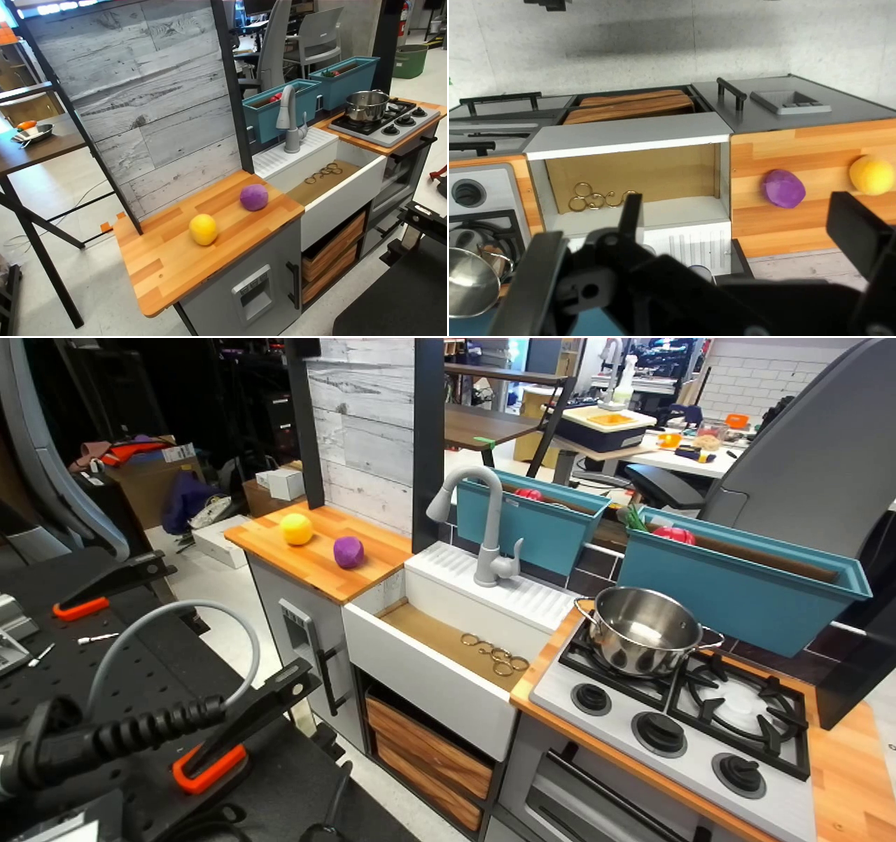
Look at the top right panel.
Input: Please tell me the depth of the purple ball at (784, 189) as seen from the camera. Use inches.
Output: 21.6 inches from the camera.
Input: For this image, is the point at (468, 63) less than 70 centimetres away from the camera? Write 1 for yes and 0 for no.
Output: 0
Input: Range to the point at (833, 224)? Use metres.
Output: Estimated at 0.157 metres.
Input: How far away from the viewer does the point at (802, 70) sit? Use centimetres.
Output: The point at (802, 70) sits about 110.9 centimetres away.
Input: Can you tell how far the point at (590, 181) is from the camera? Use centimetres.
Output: It's roughly 65.4 centimetres from the lens.
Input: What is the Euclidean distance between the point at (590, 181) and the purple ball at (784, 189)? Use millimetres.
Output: Approximately 353 millimetres.
